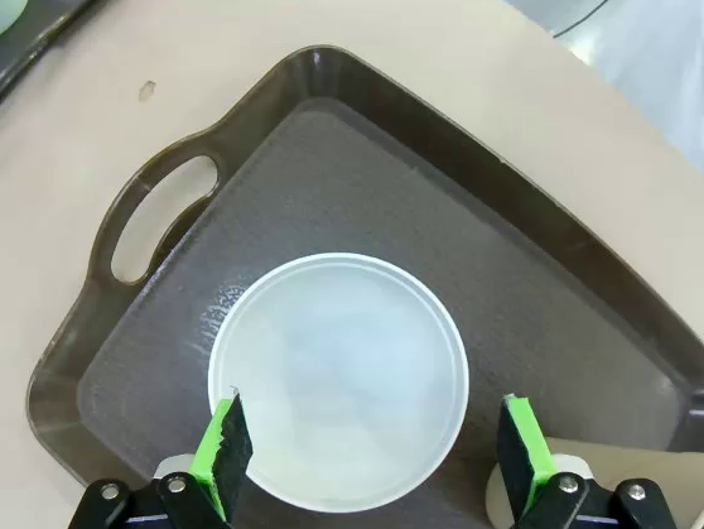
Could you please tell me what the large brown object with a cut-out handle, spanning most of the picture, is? A serving tray
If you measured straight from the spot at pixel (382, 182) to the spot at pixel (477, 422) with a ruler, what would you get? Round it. 15 cm.
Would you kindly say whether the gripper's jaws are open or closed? The gripper's jaws are open.
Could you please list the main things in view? Brown tray, round white dish, beige object, gripper jaws, table
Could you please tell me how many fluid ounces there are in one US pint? There are 16 US fluid ounces in one US pint.
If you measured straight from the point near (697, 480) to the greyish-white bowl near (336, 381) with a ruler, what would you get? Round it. 16 cm.
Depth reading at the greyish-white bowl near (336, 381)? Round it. 21 cm.
